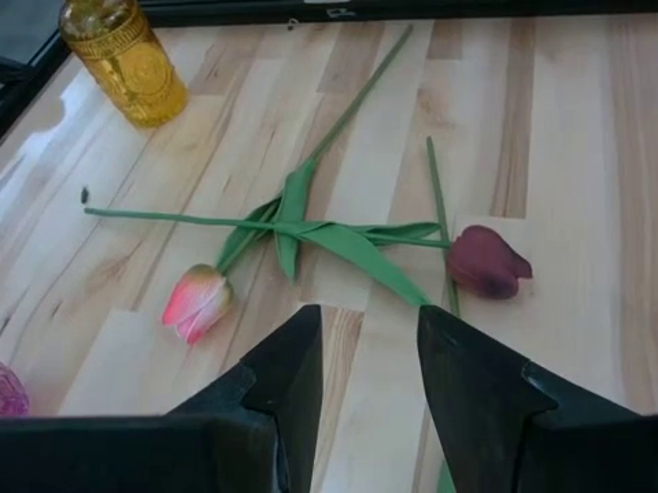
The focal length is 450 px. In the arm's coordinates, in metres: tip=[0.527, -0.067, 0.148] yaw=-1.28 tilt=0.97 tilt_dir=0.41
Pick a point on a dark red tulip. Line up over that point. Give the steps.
Dark red tulip: at (487, 267)
Where the gripper would land: (397, 449)
Offset right in the picture: about 0.058 m
Offset up in the picture: about 0.085 m
Picture right, in the arm's axes = (cos(yaw), sin(yaw)) = (cos(-1.28), sin(-1.28)) = (0.287, -0.958)
Picture up, in the arm's axes = (-sin(yaw), cos(yaw)) = (0.958, 0.287)
Move = offset right * picture right + offset up * picture up = 0.058 * (0.287, -0.958) + 0.085 * (0.958, 0.287) = (0.098, -0.031) m
Goal = tip + move = (0.527, -0.067) + (0.098, -0.031) = (0.625, -0.098) m
Length of the move = sqrt(0.098^2 + (-0.031)^2) = 0.103 m
Lined up before the move (within 0.02 m)? 0.103 >= 0.02, so no
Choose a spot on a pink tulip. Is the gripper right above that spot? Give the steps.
Pink tulip: at (202, 299)
Where the gripper would land: (397, 449)
Offset right in the picture: about -0.107 m
Offset up in the picture: about 0.081 m
Picture right, in the arm's axes = (cos(yaw), sin(yaw)) = (cos(-1.28), sin(-1.28)) = (0.287, -0.958)
Picture up, in the arm's axes = (-sin(yaw), cos(yaw)) = (0.958, 0.287)
Move = offset right * picture right + offset up * picture up = -0.107 * (0.287, -0.958) + 0.081 * (0.958, 0.287) = (0.047, 0.126) m
Goal = tip + move = (0.527, -0.067) + (0.047, 0.126) = (0.574, 0.059) m
Length of the move = sqrt(0.047^2 + 0.126^2) = 0.134 m
Lined up (within 0.02 m)? 0.134 >= 0.02, so no
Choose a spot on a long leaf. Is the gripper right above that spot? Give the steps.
Long leaf: at (344, 241)
Where the gripper would land: (397, 449)
Offset right in the picture: about -0.022 m
Offset up in the picture: about 0.119 m
Picture right, in the arm's axes = (cos(yaw), sin(yaw)) = (cos(-1.28), sin(-1.28)) = (0.287, -0.958)
Picture up, in the arm's axes = (-sin(yaw), cos(yaw)) = (0.958, 0.287)
Move = offset right * picture right + offset up * picture up = -0.022 * (0.287, -0.958) + 0.119 * (0.958, 0.287) = (0.108, 0.055) m
Goal = tip + move = (0.527, -0.067) + (0.108, 0.055) = (0.635, -0.012) m
Length of the move = sqrt(0.108^2 + 0.055^2) = 0.121 m
Lined up (within 0.02 m)? 0.121 >= 0.02, so no
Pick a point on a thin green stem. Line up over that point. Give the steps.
Thin green stem: at (429, 143)
Where the gripper would land: (397, 449)
Offset right in the picture: about 0.042 m
Offset up in the picture: about 0.208 m
Picture right, in the arm's axes = (cos(yaw), sin(yaw)) = (cos(-1.28), sin(-1.28)) = (0.287, -0.958)
Picture up, in the arm's axes = (-sin(yaw), cos(yaw)) = (0.958, 0.287)
Move = offset right * picture right + offset up * picture up = 0.042 * (0.287, -0.958) + 0.208 * (0.958, 0.287) = (0.211, 0.019) m
Goal = tip + move = (0.527, -0.067) + (0.211, 0.019) = (0.738, -0.048) m
Length of the move = sqrt(0.211^2 + 0.019^2) = 0.212 m
Lined up before the move (within 0.02 m)? 0.212 >= 0.02, so no
